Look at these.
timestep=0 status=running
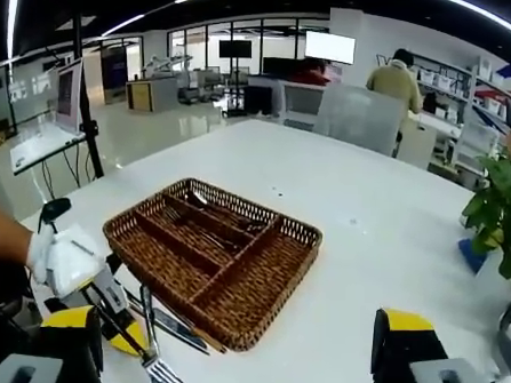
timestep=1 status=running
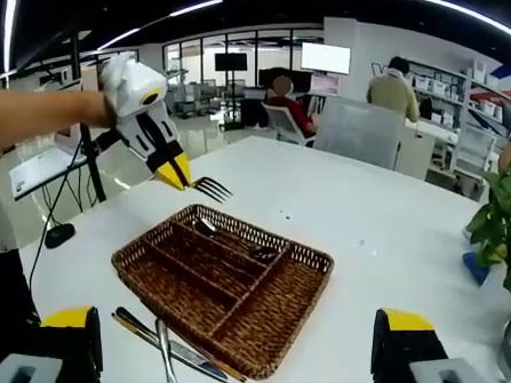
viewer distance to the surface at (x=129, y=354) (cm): 27
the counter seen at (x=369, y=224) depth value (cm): 61
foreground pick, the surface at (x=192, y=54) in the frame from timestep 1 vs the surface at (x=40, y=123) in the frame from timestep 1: surface at (x=40, y=123) in the frame from timestep 1
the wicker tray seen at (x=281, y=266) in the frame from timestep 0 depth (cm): 42
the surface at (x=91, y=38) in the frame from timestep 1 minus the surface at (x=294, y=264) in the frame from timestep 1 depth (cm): 422
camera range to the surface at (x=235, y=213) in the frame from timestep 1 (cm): 65
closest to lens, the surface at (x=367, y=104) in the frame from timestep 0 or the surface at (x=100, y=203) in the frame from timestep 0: surface at (x=100, y=203) in the frame from timestep 0
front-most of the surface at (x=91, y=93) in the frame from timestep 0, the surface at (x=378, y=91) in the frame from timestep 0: surface at (x=378, y=91) in the frame from timestep 0
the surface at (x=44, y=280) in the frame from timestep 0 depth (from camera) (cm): 16
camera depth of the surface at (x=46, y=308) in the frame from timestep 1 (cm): 30
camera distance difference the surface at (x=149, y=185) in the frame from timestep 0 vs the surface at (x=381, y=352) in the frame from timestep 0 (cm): 58
